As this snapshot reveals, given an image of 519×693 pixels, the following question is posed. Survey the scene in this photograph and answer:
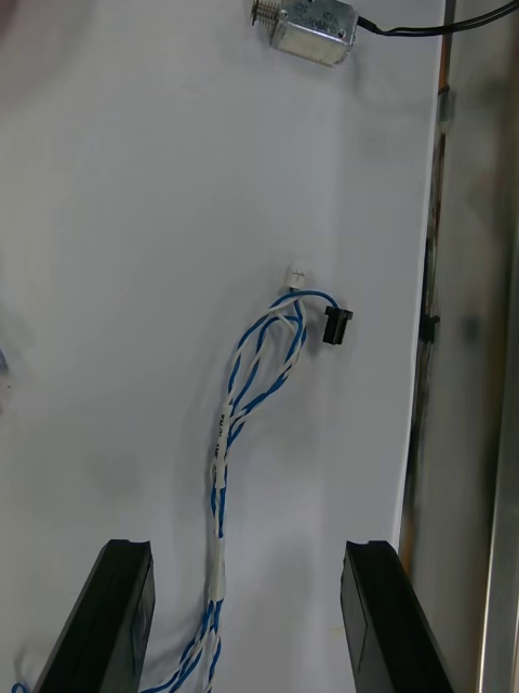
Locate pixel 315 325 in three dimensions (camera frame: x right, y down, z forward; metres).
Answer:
(0.019, -0.006, 0.127)

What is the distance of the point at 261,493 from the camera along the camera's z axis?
0.13m

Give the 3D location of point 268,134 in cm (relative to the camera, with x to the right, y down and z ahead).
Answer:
(0.5, -6.0, 12.0)

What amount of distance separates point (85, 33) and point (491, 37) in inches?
4.24

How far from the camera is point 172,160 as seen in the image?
11.7 cm

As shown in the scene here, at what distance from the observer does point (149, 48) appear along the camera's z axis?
0.11 m

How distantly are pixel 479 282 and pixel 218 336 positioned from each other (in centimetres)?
7.3

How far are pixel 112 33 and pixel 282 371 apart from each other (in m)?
0.10

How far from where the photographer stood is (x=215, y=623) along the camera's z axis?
0.13m

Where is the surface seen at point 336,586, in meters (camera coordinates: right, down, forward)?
(0.027, 0.075, 0.132)

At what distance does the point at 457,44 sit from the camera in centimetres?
12.2

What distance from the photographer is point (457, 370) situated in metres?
0.12

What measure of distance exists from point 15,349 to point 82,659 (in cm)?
7.5

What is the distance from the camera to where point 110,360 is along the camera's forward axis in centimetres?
11.7

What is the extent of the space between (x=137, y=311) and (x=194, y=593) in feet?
0.28

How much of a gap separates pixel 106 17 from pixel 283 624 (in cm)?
18.0

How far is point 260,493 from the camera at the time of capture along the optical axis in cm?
12.7

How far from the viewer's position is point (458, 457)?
12.0cm
